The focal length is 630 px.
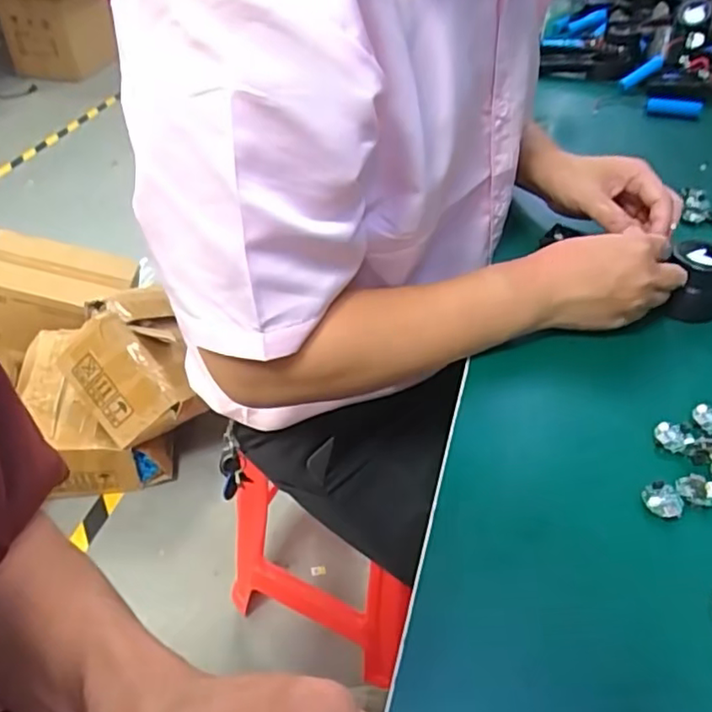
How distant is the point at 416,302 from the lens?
474 millimetres

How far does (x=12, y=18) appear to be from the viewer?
2291 mm

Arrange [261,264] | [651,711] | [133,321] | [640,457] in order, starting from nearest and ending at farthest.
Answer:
[651,711]
[261,264]
[640,457]
[133,321]

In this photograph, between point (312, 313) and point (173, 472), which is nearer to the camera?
point (312, 313)

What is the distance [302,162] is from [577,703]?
325mm

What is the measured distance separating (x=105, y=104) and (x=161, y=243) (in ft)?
7.214

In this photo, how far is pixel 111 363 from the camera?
1092 mm

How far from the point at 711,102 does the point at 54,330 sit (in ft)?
4.087

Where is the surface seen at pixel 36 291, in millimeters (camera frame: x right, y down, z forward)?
(-701, -142, 1361)

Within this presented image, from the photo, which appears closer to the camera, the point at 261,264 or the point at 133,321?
the point at 261,264

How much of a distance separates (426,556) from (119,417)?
86.8cm

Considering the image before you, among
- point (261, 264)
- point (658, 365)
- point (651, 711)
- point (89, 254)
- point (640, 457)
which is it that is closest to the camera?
point (651, 711)

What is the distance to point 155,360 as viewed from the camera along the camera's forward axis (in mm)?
1109

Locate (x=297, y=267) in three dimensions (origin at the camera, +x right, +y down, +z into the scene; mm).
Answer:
(-38, -57, 405)

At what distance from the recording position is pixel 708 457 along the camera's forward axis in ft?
1.383

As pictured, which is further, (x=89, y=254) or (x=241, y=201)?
(x=89, y=254)

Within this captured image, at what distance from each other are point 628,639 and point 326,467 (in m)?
0.354

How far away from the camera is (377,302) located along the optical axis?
464 mm

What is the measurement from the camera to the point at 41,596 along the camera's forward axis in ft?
0.904

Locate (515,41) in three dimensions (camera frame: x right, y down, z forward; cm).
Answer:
(12.2, -24.1, 49.2)

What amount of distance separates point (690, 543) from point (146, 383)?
2.945 feet

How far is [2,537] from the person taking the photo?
28.2 cm

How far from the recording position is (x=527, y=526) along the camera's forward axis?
39.3 cm
